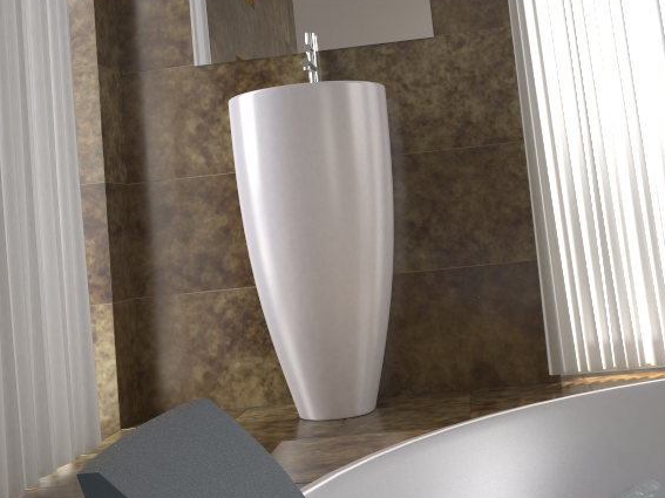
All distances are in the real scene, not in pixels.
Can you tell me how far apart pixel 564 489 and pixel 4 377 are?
4.08 ft

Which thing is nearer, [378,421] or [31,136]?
[31,136]

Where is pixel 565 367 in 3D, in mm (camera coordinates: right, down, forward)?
(670, 331, 3009)

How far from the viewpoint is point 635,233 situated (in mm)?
2993

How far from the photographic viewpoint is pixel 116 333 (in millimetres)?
3065

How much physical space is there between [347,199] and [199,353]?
79 centimetres

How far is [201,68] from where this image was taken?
10.5 feet

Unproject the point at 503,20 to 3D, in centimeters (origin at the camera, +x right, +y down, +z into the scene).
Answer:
(53, -70, 307)

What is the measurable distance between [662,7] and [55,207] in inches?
73.1

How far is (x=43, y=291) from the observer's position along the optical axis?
2.47 metres

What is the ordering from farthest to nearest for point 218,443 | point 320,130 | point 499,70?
point 499,70
point 320,130
point 218,443

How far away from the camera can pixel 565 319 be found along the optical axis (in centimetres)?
300

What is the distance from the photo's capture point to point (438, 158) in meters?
3.11

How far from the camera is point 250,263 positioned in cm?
319

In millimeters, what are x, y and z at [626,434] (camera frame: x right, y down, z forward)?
(442, 272, 1591)

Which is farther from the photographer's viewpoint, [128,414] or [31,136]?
[128,414]

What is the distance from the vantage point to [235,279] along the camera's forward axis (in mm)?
3200

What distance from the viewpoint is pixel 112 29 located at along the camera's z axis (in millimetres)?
3182

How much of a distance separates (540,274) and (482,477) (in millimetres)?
1660

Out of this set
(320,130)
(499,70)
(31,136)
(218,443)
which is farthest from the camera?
(499,70)

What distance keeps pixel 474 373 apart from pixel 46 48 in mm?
1549

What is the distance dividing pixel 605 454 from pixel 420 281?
158 centimetres
